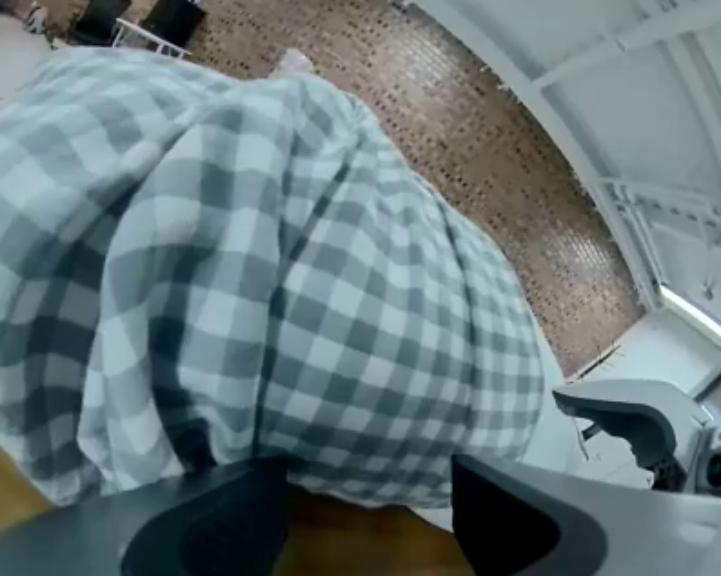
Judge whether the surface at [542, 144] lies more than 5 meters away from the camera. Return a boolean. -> false
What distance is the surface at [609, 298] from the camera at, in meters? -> The surface at [609, 298] sits about 3.304 meters away.
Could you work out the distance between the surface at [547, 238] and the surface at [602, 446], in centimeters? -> It's about 269.4 centimeters.
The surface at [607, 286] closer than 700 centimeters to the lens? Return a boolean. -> true
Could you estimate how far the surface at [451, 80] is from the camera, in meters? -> About 2.498 meters.
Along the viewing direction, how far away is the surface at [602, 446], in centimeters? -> It's roughly 103.8 centimeters from the lens.
